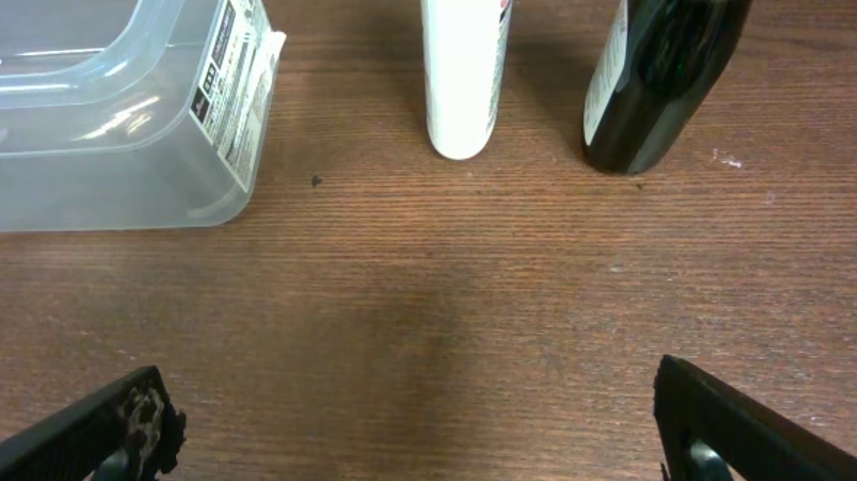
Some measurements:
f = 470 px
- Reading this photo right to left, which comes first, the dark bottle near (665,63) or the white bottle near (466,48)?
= the dark bottle
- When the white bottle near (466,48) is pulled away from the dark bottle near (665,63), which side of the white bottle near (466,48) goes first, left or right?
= left
